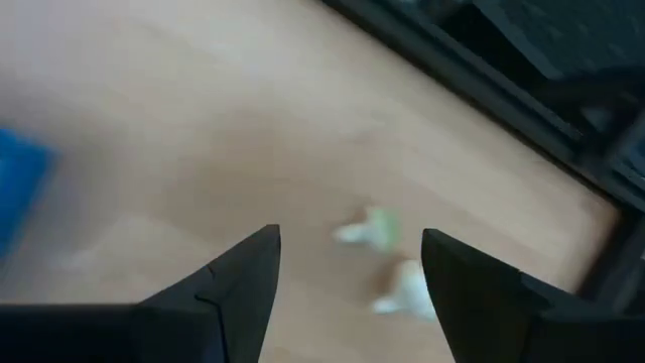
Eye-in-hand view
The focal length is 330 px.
1. i need the depth for the surface at (177, 20)
1) 4 inches 2) 7 inches 3) 19 inches 4) 12 inches
2)
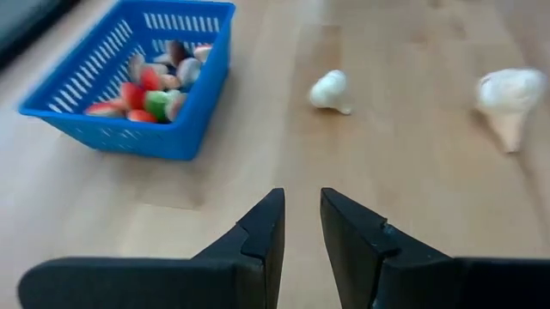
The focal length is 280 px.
2. i need the depth for the surface at (370, 157)
1) 4 inches 2) 2 inches 3) 1 inch 4) 9 inches
4)
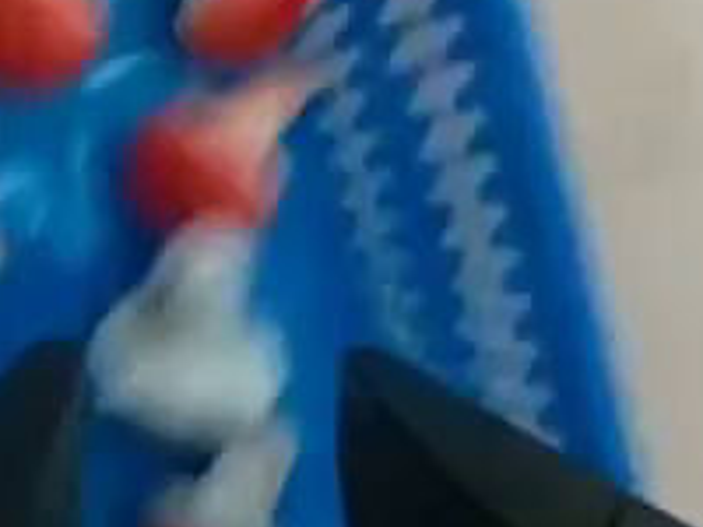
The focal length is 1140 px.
3. i need the depth for the surface at (353, 328)
1) 16 inches 2) 32 inches 3) 64 inches 4) 8 inches
4)
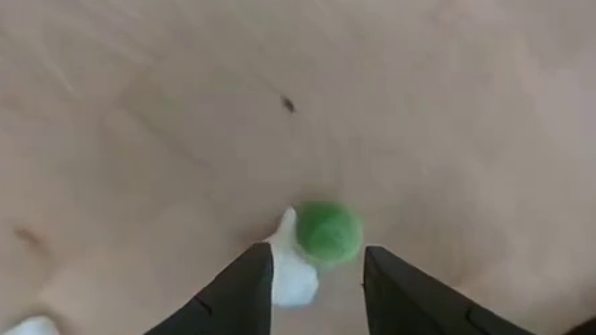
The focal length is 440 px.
4. i need the depth for the surface at (40, 287)
1) 8 inches 2) 15 inches
1)
